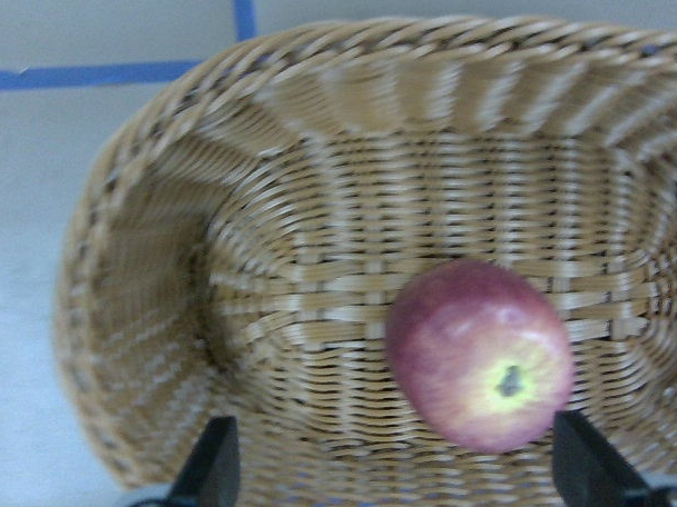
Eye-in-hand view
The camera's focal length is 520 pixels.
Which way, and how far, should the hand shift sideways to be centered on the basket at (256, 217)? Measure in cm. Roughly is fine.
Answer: My estimate is 6 cm left.
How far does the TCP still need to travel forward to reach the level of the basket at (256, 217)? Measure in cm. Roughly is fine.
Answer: Close to 10 cm.
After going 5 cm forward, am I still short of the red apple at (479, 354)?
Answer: No
